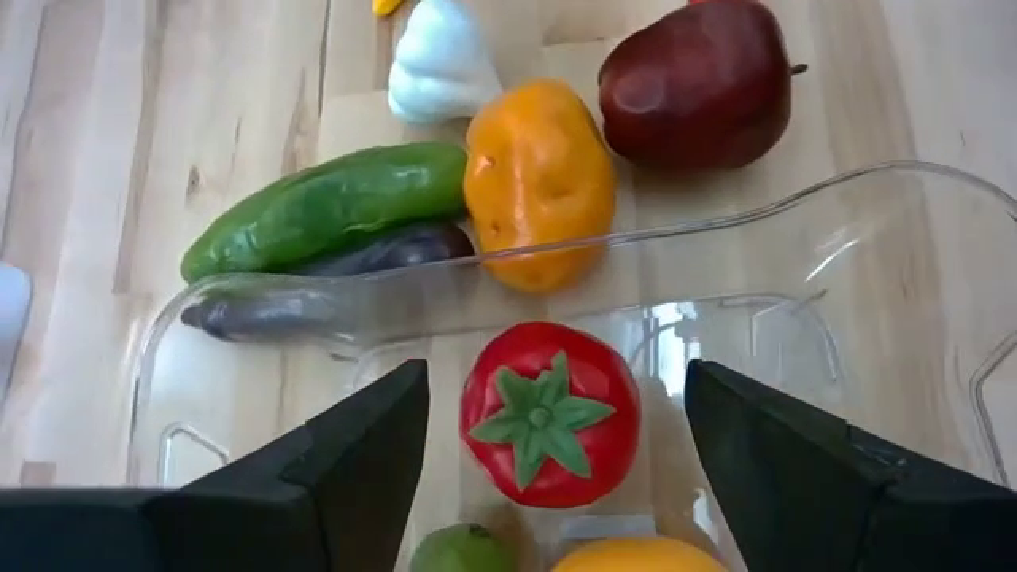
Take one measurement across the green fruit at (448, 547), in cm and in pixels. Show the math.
True size: about 3.6 cm
Edge pixels: (417, 547), (507, 547)
Size in the image = 507 - 417 = 90 px
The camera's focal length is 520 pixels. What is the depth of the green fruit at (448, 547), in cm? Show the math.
Depth = focal length * true size / size in the image = 520 * 3.6 / 90 = 20.8 cm
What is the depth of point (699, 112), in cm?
19.6
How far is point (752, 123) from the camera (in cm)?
19.7
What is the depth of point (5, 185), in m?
0.340
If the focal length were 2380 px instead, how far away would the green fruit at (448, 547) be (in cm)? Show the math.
Depth = focal length * true size / size in the image = 2380 * 3.6 / 90 = 95.2 cm
